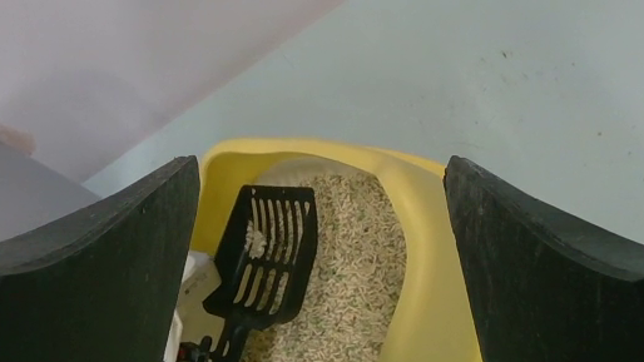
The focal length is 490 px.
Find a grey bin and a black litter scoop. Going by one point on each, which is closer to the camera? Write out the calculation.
Grey bin: pixel (0, 194), depth ≈ 52.8 cm
Black litter scoop: pixel (267, 247), depth ≈ 41.9 cm
Compare the depths: 41.9 < 52.8
Closer: black litter scoop
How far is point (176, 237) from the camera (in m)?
0.126
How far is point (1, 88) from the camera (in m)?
0.736
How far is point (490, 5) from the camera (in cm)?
52.5
